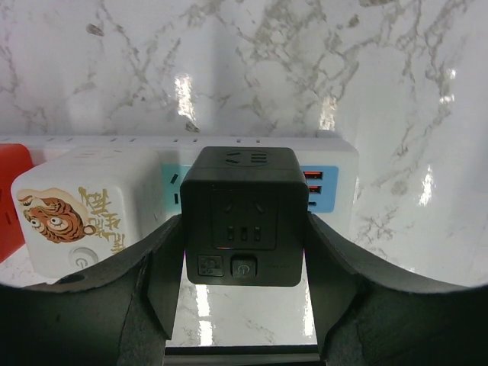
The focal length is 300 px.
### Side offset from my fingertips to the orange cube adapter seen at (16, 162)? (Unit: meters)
Approximately 0.135 meters to the left.

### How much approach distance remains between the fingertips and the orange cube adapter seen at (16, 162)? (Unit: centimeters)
4.1 centimeters along the approach axis.

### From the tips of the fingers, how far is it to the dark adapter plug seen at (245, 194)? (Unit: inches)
Something like 0.8 inches.

